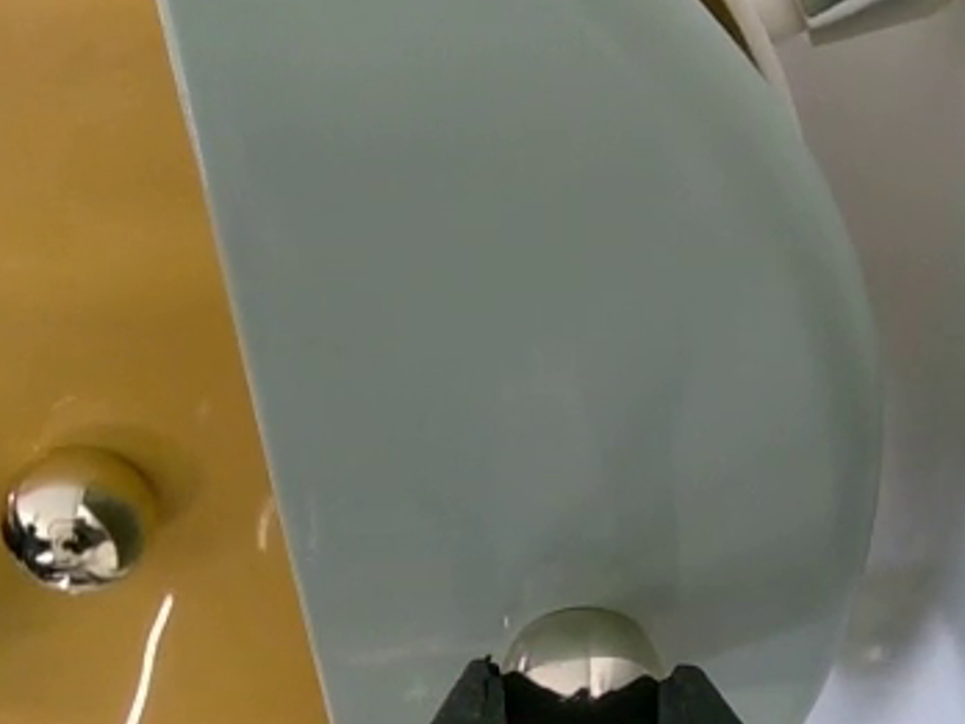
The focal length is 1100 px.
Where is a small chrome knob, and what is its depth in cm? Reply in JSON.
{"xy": [79, 514], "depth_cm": 16.6}
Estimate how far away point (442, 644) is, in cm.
14.9
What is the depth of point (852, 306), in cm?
12.5
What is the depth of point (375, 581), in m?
0.140
